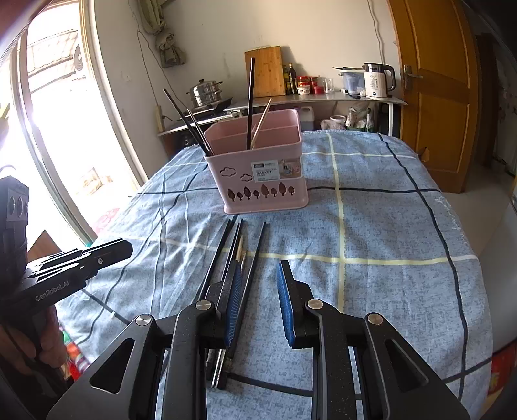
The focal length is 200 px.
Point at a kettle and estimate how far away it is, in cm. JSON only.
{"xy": [376, 81], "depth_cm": 80.3}
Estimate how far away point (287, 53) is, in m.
1.174
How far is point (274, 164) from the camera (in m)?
0.278
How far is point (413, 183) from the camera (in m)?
0.292
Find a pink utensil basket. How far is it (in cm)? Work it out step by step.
Position in the image: (262, 173)
Edge pixels: (209, 168), (301, 157)
Apparent span = √((301 - 209)² + (168 - 157)²) = 93 px
True span ≈ 13.8 cm
Depth = focal length · true span / apparent span = 200 · 13.8 / 93 = 29.7 cm
